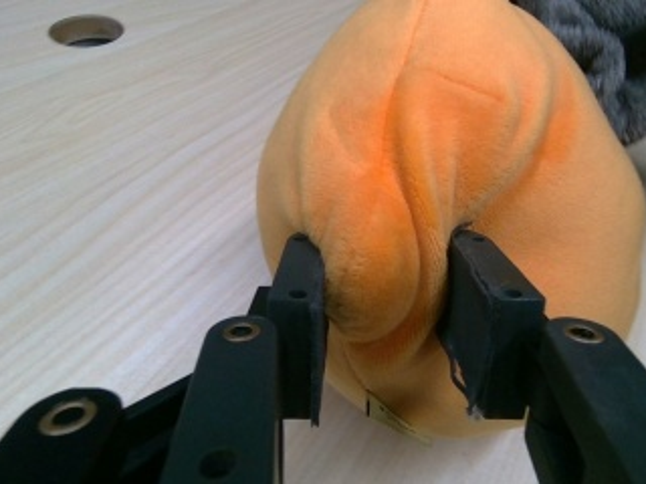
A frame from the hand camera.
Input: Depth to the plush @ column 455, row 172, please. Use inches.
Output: 3.5
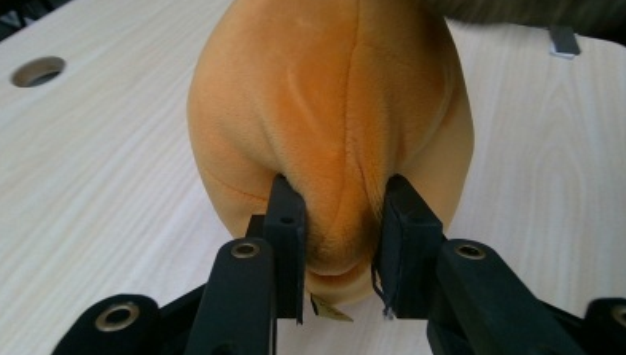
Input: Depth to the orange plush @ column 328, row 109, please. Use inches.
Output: 3.3
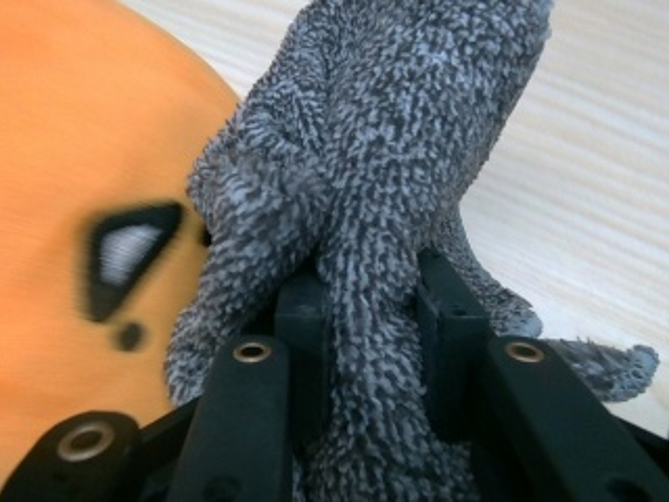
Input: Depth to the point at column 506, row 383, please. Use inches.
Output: 2.5
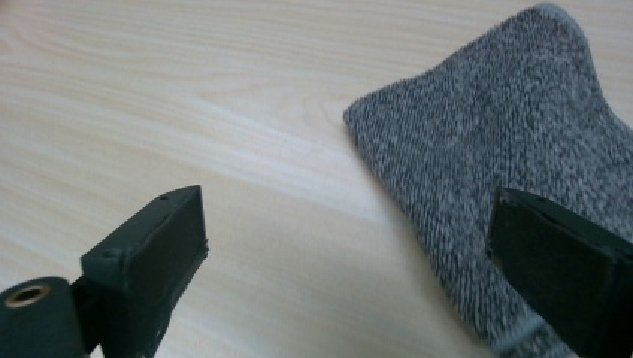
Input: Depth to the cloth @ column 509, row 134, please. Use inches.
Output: 6.1
